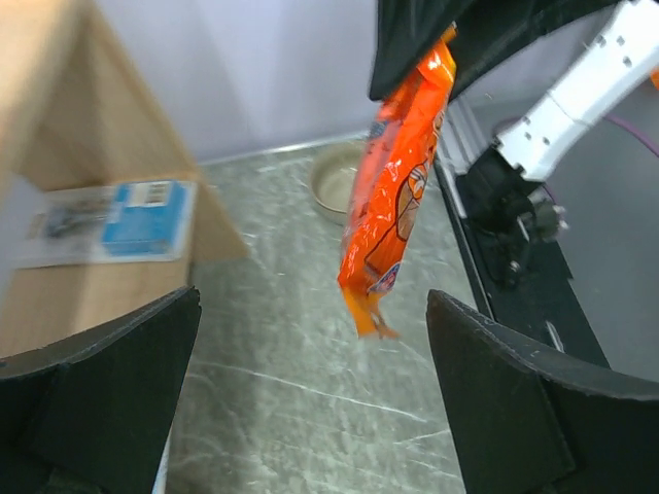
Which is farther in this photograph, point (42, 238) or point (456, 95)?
point (42, 238)

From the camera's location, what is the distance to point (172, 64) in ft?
2.10

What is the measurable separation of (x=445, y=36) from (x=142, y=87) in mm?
293

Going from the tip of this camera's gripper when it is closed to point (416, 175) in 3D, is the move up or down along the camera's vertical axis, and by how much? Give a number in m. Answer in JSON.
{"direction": "up", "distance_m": 0.054}

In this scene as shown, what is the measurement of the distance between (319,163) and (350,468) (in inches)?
17.85

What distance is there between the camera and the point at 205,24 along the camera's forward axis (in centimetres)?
59.5

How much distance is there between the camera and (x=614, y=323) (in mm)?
535

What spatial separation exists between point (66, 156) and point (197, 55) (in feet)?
0.96

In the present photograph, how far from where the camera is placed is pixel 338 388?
0.54m

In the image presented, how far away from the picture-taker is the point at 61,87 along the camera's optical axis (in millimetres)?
365

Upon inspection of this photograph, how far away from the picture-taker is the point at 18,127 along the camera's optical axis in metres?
0.23

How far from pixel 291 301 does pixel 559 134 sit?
412 mm

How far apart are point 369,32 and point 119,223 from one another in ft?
1.58

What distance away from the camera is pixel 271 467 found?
506mm

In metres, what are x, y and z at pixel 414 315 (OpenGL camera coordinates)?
(0.124, -0.094, -0.578)

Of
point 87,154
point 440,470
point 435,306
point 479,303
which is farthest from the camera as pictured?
point 479,303

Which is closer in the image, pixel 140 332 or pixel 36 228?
pixel 140 332

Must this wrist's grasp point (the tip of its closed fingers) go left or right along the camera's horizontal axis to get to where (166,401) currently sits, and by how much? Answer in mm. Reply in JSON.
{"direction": "left", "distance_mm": 42}

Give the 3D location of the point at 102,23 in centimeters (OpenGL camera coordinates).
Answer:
(-18.1, 18.2, -32.0)

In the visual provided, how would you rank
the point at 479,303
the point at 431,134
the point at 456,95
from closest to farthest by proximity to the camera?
the point at 431,134
the point at 456,95
the point at 479,303

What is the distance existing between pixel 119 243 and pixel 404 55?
34.3 cm

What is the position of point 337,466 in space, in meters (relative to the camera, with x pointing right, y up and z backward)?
(0.011, -0.270, -0.497)

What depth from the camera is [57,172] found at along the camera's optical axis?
46.2 cm

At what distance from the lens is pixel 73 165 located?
1.488 feet

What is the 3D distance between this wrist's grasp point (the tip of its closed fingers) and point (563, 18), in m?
0.19

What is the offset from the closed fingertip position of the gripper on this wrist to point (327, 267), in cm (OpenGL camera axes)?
(0.6, -1.0, -48.5)

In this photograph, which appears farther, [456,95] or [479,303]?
[479,303]
